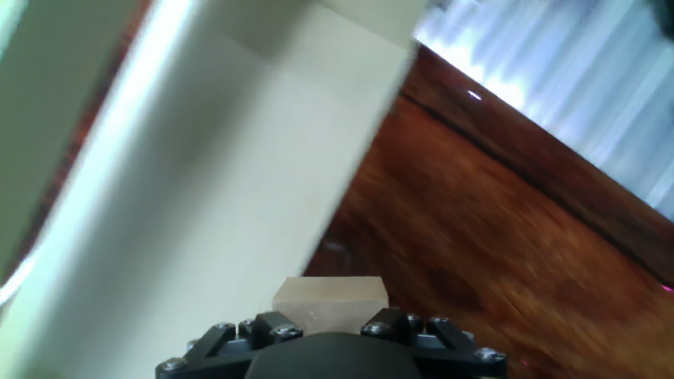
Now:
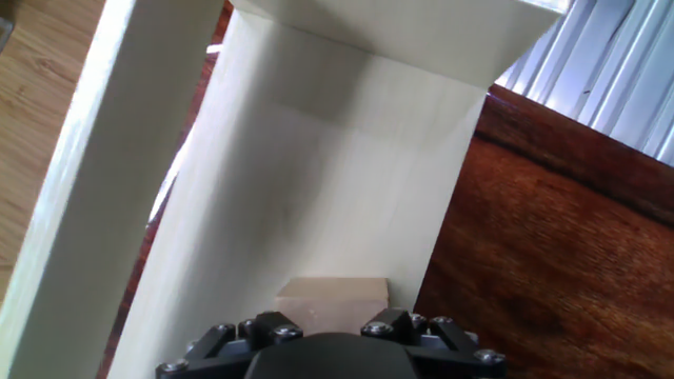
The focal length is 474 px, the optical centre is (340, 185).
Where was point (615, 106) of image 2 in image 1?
[564, 108]
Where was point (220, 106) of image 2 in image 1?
[164, 27]
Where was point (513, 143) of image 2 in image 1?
[463, 127]
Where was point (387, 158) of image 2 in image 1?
[311, 100]
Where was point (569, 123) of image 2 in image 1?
[518, 117]
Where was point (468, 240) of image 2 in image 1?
[406, 212]
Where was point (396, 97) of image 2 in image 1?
[329, 45]
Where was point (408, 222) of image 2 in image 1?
[321, 162]
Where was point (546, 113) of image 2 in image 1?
[498, 103]
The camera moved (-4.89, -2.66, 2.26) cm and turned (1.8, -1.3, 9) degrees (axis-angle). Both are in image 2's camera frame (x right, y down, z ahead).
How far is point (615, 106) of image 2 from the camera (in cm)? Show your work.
Match in image 1: (564, 108)
Lens distortion: small
With the camera's turn undone = (564, 108) rotated by (-1.8, 1.3, -9) degrees = (562, 87)
Parallax in x = 562 - 615 = -53 px
Pixels from centre = 562 - 340 = 222 px
Depth = (focal length · move right - pixels from centre · move ahead) / parallax = (474 · (-4.89) - 222 · 2.26) / (-53) = (-2317.86 - 501.72) / (-53) = -2819.58 / (-53) = 53.2 cm
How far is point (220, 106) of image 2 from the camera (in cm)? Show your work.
Match in image 1: (164, 27)
Lens distortion: small
With the camera's turn undone = (164, 27) rotated by (-1.8, 1.3, -9) degrees = (157, 73)
Parallax in x = 157 - 220 = -63 px
Pixels from centre = 157 - 340 = -183 px
Depth = (focal length · move right - pixels from centre · move ahead) / parallax = (474 · (-4.89) - (-183) · 2.26) / (-63) = (-2317.86 - (-413.58)) / (-63) = -1904.28 / (-63) = 30.2 cm
